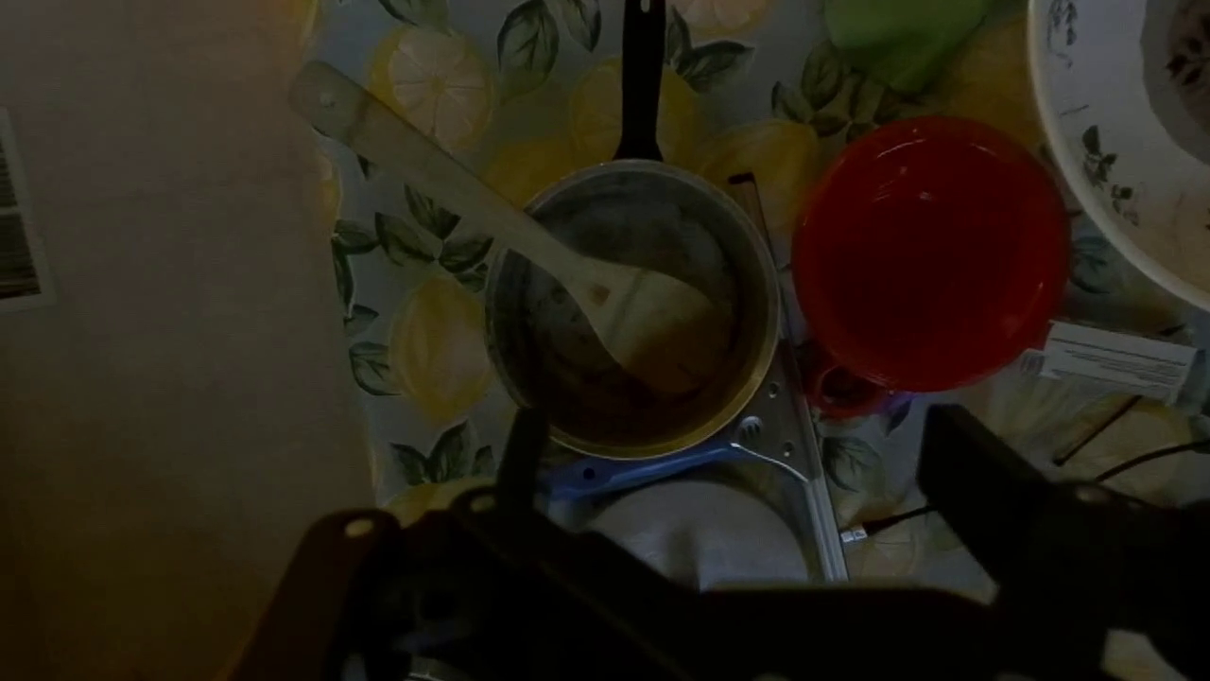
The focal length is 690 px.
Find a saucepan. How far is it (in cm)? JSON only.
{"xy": [631, 211], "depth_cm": 42.0}
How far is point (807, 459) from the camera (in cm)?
43.1
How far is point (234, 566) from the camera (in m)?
1.244
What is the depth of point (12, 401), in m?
1.210
